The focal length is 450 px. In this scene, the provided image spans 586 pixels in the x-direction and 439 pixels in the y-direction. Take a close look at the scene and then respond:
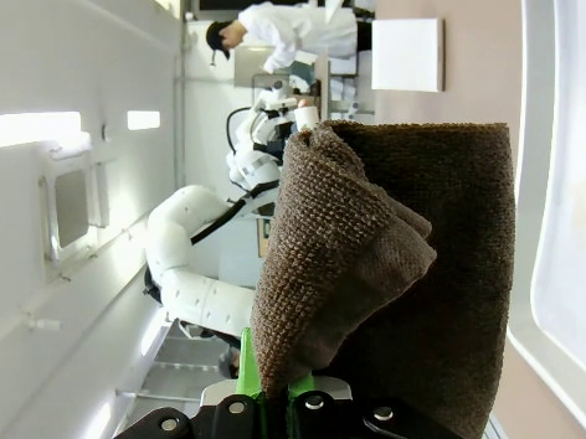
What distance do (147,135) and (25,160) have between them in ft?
7.750

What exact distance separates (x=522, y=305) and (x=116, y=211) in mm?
3875

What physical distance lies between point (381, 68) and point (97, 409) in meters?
3.527

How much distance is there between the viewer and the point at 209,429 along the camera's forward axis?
9.6cm

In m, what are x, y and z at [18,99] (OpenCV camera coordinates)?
(-1.558, -0.690, 2.190)

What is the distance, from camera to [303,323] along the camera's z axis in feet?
0.364

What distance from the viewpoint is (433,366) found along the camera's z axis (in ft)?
0.429

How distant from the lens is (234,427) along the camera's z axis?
3.66 inches

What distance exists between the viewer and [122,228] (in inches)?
156.58

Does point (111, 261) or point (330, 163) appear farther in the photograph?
point (111, 261)

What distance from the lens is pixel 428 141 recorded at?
124 mm

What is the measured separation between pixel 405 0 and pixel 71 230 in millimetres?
2871

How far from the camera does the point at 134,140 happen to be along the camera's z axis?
4.250 m

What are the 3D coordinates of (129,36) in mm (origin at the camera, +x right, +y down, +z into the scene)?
(-1564, -1790, 3964)

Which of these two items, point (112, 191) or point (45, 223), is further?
point (112, 191)

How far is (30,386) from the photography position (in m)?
2.266

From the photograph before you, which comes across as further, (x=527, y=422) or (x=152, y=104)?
(x=152, y=104)

